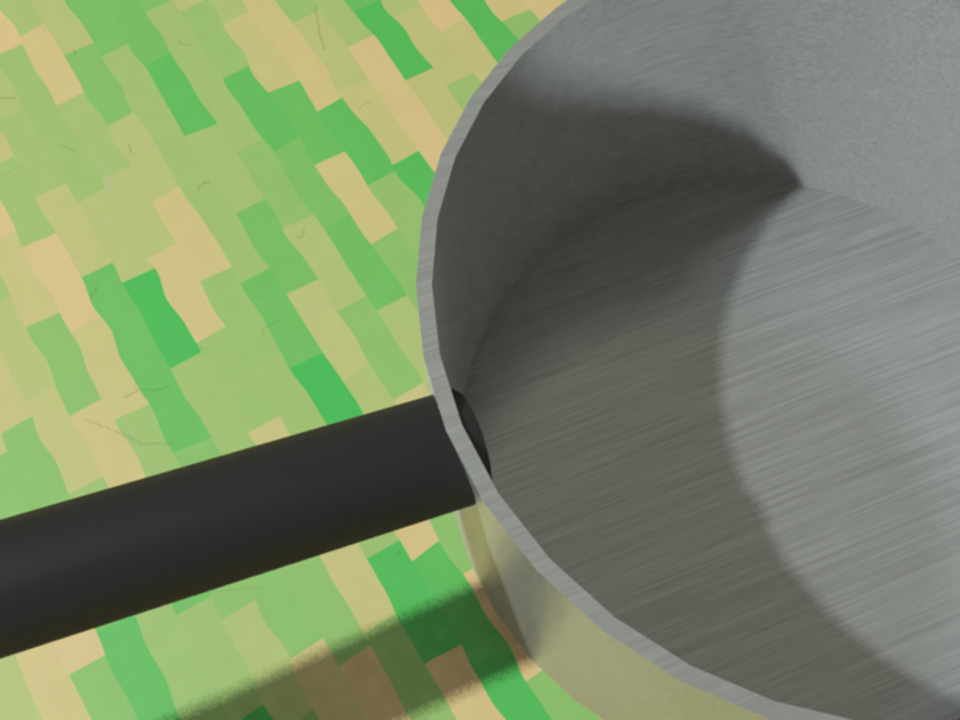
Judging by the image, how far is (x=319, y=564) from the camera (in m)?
0.29

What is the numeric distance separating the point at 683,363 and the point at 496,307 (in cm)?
5.2

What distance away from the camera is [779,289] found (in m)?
0.32

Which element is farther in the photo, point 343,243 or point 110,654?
point 343,243

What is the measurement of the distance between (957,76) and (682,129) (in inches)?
2.67

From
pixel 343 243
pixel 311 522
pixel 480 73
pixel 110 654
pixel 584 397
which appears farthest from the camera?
pixel 480 73

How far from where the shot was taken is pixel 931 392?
305 millimetres

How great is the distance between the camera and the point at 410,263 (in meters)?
0.33

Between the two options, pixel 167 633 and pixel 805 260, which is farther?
pixel 805 260

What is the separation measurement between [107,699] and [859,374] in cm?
20.7

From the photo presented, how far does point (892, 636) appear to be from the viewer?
279mm

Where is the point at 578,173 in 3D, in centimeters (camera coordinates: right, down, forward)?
(2.6, -4.9, 30.2)

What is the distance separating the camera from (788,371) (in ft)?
1.01

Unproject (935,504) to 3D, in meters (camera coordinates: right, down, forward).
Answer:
(0.115, 0.036, 0.293)

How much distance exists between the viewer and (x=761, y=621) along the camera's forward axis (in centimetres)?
28.1

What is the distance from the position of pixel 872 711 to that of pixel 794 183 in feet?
0.48

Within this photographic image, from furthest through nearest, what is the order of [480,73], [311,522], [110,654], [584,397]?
1. [480,73]
2. [584,397]
3. [110,654]
4. [311,522]

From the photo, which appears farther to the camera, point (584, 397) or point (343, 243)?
point (343, 243)

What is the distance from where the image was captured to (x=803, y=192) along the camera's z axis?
33.1 cm

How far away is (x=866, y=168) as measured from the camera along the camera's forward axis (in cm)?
31.6

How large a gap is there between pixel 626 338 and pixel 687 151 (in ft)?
0.18

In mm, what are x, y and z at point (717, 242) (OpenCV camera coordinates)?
(66, -33, 324)

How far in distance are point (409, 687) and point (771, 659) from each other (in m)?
0.09
